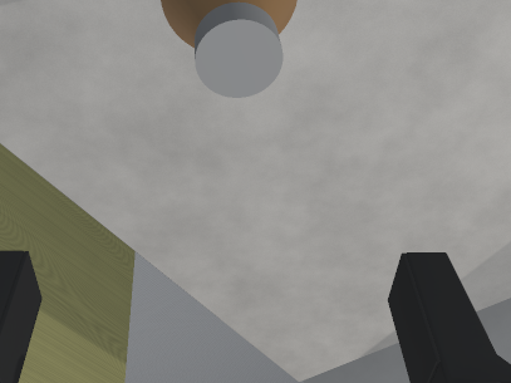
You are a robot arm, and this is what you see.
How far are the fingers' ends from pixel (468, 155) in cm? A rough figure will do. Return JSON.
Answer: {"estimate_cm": 38}
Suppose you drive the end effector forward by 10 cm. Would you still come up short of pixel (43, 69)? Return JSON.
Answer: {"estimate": true}
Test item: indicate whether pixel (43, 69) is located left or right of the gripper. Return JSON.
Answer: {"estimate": "left"}
